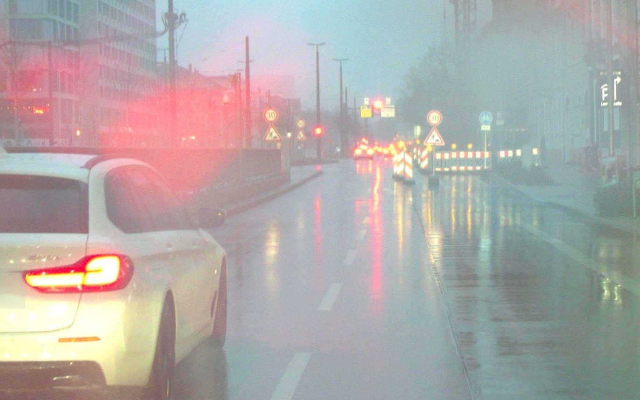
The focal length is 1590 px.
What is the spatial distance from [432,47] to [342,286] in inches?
406

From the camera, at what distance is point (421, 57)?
73076 millimetres

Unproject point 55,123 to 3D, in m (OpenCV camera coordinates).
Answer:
(-1.23, -0.35, 7.41)

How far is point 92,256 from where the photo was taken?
24.4 feet

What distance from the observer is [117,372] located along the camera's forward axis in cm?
744

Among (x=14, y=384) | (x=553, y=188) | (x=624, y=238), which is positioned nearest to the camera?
(x=14, y=384)

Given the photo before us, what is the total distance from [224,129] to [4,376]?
2231 inches

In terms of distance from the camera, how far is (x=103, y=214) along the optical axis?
292 inches

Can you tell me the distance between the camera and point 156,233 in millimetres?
7594

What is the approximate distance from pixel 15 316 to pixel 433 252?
57.2 m

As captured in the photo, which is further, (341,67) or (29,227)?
(341,67)

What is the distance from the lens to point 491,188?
77.5 metres

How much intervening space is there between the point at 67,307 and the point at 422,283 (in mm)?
57470

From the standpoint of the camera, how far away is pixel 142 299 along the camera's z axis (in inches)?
313

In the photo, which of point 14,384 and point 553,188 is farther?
point 553,188

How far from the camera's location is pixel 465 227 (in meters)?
77.9

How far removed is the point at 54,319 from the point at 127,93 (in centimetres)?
109

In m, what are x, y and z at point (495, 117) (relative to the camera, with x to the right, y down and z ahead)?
(8.01, -3.74, 72.83)

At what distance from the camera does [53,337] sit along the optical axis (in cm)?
732

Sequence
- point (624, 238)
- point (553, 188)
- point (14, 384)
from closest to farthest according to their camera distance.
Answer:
point (14, 384), point (624, 238), point (553, 188)

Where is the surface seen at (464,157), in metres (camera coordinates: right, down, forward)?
(7.08, -2.05, 77.69)

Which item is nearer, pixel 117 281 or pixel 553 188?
pixel 117 281

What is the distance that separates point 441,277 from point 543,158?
26.3ft
